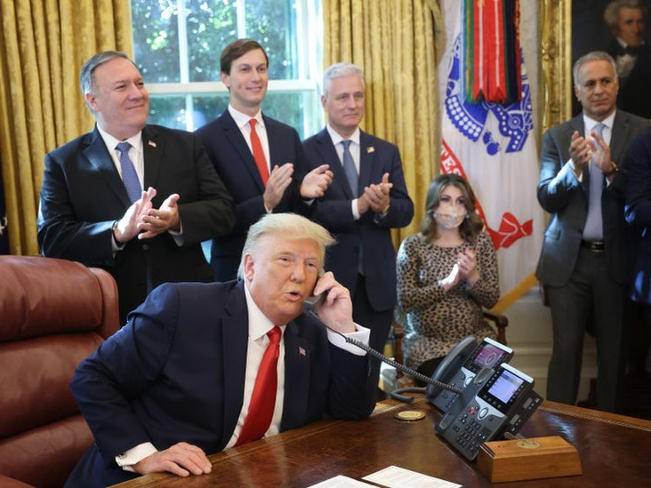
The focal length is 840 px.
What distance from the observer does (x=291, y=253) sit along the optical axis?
2.23 metres

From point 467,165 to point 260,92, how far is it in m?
1.58

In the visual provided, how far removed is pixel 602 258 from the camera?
408 centimetres

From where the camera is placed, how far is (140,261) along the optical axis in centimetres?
317

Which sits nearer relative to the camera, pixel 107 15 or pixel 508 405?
pixel 508 405

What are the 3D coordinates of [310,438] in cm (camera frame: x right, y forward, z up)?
(-4, 210, -49)

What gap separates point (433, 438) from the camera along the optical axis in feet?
6.88

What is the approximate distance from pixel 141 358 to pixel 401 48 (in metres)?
3.15

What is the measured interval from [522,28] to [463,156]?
0.82 metres

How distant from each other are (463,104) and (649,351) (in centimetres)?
176

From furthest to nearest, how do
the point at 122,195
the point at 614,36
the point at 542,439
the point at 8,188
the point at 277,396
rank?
1. the point at 614,36
2. the point at 8,188
3. the point at 122,195
4. the point at 277,396
5. the point at 542,439

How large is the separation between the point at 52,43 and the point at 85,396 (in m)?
2.37

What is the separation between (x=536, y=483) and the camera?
1.79 meters

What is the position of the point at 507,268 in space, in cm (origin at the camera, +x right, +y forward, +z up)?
(107, 496, -15)

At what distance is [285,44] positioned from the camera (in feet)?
16.1

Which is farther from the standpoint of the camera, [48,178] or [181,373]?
[48,178]

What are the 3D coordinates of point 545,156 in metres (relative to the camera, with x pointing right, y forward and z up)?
(1.12, 4.28, 0.45)

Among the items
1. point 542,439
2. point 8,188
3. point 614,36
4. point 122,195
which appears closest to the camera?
point 542,439

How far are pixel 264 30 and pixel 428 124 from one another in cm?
109

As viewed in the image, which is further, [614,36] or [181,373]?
[614,36]

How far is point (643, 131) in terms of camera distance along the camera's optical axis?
4087 mm

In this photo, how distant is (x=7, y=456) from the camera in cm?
223

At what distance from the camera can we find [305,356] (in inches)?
89.6
